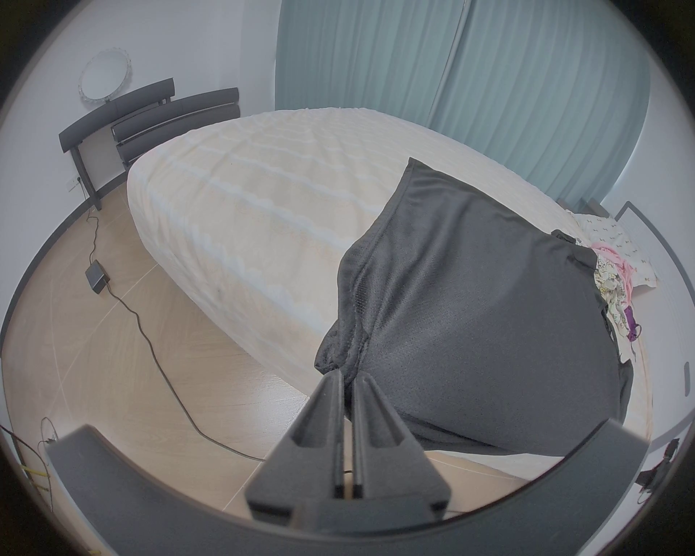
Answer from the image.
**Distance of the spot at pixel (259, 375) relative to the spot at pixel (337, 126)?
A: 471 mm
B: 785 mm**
B

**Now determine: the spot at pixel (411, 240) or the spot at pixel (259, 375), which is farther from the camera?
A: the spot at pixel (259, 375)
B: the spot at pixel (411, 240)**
A

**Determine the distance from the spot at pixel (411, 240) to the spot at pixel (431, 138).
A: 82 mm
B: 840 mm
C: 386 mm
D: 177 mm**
B

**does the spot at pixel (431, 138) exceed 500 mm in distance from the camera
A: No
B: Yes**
B

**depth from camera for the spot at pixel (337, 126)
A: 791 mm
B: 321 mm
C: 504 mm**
C

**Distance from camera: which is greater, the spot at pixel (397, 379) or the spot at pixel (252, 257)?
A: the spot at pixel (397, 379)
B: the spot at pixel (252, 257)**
B

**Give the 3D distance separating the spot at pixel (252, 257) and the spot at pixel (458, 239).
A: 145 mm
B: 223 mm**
B

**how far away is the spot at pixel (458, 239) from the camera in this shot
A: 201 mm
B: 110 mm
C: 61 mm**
A

